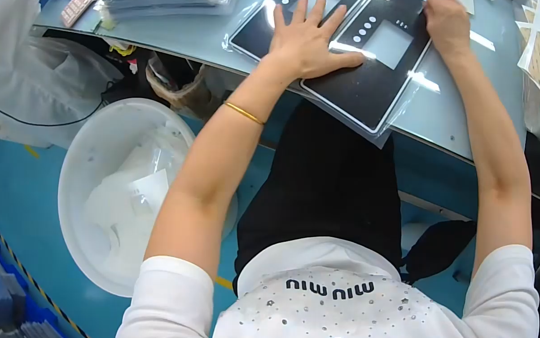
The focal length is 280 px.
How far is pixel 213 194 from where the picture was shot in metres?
0.303

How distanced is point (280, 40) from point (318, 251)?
320 mm

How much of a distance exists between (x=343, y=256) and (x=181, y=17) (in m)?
0.478

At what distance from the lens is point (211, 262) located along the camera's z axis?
0.883ft

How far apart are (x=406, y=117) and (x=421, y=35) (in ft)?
0.502

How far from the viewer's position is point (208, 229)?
11.01 inches

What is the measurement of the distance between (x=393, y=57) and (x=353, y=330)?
0.362 meters

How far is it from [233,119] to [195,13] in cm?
23.5

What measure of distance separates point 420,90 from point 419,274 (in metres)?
0.629

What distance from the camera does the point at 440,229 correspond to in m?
0.756

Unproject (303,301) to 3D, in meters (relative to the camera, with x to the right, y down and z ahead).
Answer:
(0.031, 0.134, 0.254)

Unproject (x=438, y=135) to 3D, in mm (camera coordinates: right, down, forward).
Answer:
(237, -45, 337)

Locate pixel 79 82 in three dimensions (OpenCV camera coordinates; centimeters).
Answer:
(-65.4, -28.0, 74.3)

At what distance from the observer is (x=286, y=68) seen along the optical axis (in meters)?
0.323

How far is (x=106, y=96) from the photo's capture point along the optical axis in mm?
716

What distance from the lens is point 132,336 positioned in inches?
6.83

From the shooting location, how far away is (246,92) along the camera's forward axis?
1.044 ft

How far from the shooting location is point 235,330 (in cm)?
21.2
